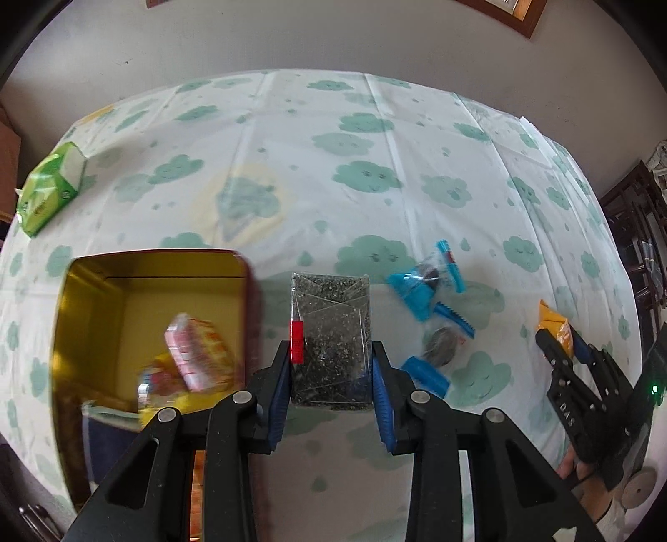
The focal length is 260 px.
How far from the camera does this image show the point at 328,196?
0.23 metres

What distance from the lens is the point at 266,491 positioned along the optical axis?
5.36 inches

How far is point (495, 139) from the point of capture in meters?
0.31

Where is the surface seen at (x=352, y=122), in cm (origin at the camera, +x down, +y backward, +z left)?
(-19.9, -27.2, -2.6)

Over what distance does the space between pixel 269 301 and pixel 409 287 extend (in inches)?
4.17

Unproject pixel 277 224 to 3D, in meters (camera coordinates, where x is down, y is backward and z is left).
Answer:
(-0.050, -0.211, 0.047)

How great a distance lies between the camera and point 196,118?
0.865ft

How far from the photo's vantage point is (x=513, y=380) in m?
0.18

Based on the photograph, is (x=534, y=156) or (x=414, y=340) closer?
(x=414, y=340)

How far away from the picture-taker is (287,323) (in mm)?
183

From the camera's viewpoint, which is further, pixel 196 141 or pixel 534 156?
pixel 534 156

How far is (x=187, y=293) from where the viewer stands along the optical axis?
183 mm

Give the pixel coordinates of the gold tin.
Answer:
[84,300]

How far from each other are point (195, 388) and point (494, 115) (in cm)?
60.7

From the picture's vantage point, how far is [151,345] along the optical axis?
16.6cm

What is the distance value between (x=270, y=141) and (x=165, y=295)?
0.19 metres

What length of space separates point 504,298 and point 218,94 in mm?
466

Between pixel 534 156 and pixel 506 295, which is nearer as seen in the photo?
pixel 506 295
